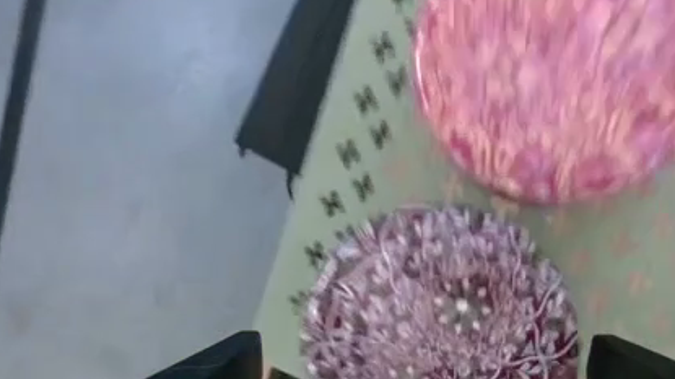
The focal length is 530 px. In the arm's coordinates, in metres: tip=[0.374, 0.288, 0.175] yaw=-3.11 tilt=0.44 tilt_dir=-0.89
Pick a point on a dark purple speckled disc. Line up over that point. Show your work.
Dark purple speckled disc: at (438, 340)
Spot straight below the gripper: (422, 355)
Offset right in the image ≈ 0.003 m
Offset up in the image ≈ 0.003 m
Image right, in the arm's axes = (cos(yaw), sin(yaw)) = (cos(-3.11), sin(-3.11)) = (-1.000, -0.032)
Image up, in the arm's axes = (-sin(yaw), cos(yaw)) = (0.032, -1.000)
Move = offset right · image right + offset up · image up = 0.003 · (-1.000, -0.032) + 0.003 · (0.032, -1.000) = (-0.003, -0.003) m
New position = tip + move = (0.374, 0.288) + (-0.003, -0.003) = (0.371, 0.285) m
Distance to move = √((-0.003)² + (-0.003)²) = 0.004 m
Lined up before moving (within 0.02 m)? 0.004 < 0.02, so yes
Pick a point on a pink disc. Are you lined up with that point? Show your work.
Pink disc: at (574, 72)
Spot straight below the gripper: (422, 355)
Offset right in the image ≈ 0.029 m
Offset up in the image ≈ 0.055 m
Image right, in the arm's axes = (cos(yaw), sin(yaw)) = (cos(-3.11), sin(-3.11)) = (-1.000, -0.032)
Image up, in the arm's axes = (-sin(yaw), cos(yaw)) = (0.032, -1.000)
Move = offset right · image right + offset up · image up = 0.029 · (-1.000, -0.032) + 0.055 · (0.032, -1.000) = (-0.027, -0.056) m
New position = tip + move = (0.374, 0.288) + (-0.027, -0.056) = (0.347, 0.232) m
Distance to move = √((-0.027)² + (-0.056)²) = 0.062 m
Lined up (within 0.02 m)? 0.062 ≥ 0.02, so no
